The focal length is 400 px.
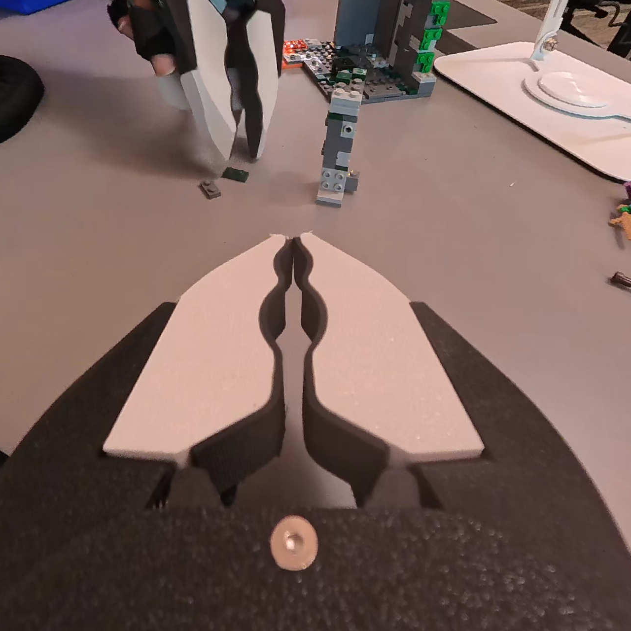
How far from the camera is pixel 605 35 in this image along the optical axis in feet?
7.646

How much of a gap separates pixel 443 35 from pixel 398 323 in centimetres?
49.2

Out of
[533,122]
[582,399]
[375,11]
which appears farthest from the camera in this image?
[375,11]

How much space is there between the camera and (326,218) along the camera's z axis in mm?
242

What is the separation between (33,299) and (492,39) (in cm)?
53.1

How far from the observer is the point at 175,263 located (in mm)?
211

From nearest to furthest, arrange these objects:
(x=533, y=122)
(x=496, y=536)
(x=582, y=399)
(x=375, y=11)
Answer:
(x=496, y=536) → (x=582, y=399) → (x=533, y=122) → (x=375, y=11)

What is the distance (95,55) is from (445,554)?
0.454 meters

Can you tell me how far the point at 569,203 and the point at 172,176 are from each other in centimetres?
27.0

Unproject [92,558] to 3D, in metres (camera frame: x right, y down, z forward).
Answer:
(-0.027, 0.029, 0.051)

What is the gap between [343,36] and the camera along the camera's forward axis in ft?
1.189

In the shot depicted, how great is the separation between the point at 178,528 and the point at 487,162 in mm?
314

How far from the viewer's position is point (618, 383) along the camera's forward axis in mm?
199

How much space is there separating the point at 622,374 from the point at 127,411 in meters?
0.220

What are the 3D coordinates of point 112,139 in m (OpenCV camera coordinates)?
(-0.149, -0.129, 0.266)

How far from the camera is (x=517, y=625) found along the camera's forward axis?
0.049 m

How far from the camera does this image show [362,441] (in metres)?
0.070

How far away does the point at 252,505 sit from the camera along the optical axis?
6.08 inches

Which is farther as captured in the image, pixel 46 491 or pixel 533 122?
pixel 533 122

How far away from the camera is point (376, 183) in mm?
267

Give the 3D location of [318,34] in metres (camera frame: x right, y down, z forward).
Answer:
(0.002, -0.317, 0.406)

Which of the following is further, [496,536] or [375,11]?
[375,11]

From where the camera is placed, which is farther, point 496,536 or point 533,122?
point 533,122
